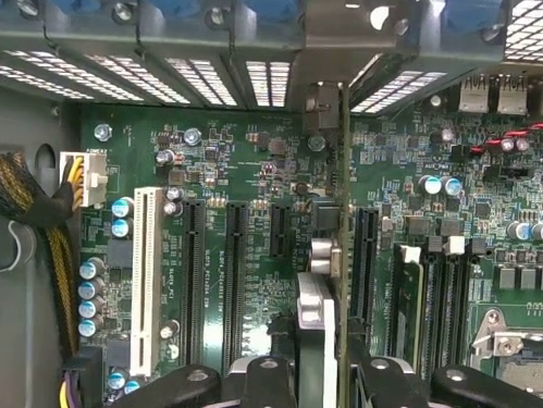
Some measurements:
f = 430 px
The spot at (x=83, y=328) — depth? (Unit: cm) The spot at (x=83, y=328) sits about 20.6 centimeters away.
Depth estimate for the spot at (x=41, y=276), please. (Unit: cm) 19.1 centimeters, roughly.
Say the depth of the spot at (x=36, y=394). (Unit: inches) 7.6 inches.
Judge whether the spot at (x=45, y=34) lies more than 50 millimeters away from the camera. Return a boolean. True
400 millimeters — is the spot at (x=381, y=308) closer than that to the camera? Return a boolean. True
